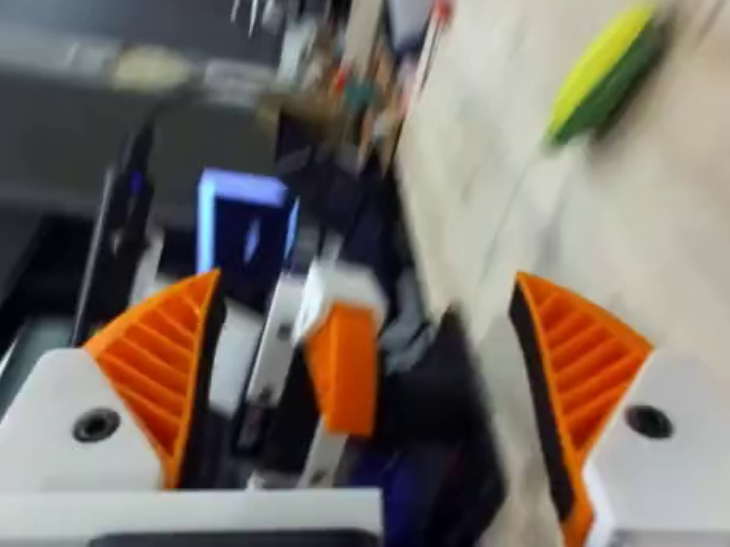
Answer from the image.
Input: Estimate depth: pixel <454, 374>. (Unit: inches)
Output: 19.7 inches.
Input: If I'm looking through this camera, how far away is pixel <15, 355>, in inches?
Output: 134.2 inches.
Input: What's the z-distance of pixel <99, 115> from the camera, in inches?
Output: 130.0 inches.
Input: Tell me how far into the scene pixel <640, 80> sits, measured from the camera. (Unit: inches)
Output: 12.8 inches.
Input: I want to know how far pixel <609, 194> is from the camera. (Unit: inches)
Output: 13.5 inches.
